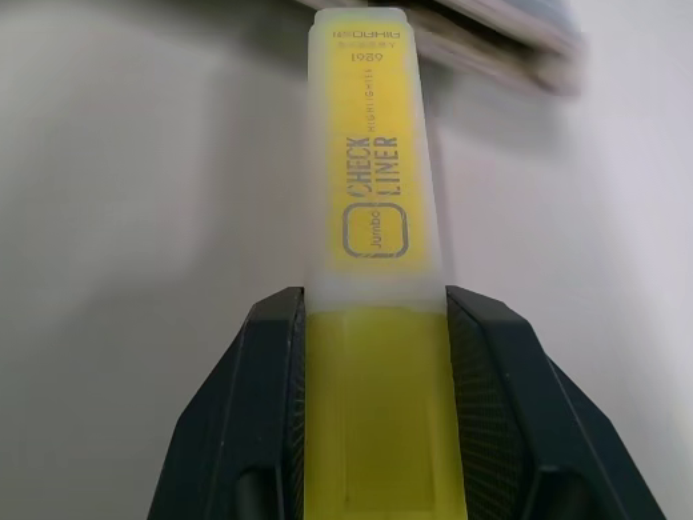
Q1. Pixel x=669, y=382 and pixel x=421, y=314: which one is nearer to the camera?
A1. Pixel x=421, y=314, I think.

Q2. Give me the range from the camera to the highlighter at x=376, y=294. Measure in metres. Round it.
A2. That's 0.09 m.

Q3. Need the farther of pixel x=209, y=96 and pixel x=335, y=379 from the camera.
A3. Pixel x=209, y=96 is the farther one.

